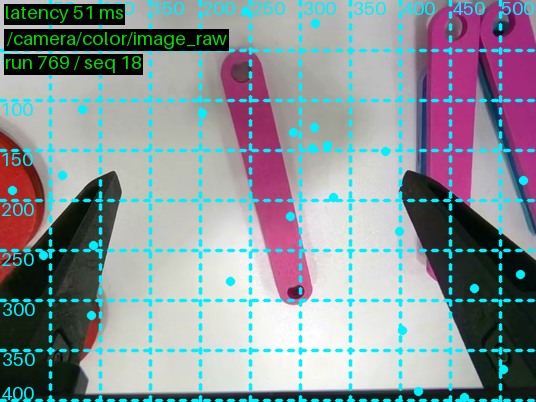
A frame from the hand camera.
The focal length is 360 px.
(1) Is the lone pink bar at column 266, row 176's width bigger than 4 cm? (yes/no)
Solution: no
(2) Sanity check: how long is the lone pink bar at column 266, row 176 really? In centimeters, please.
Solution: Probably 12.8 cm.
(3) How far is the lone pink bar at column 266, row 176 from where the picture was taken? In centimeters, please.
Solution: The camera is 16.6 cm from the lone pink bar at column 266, row 176.
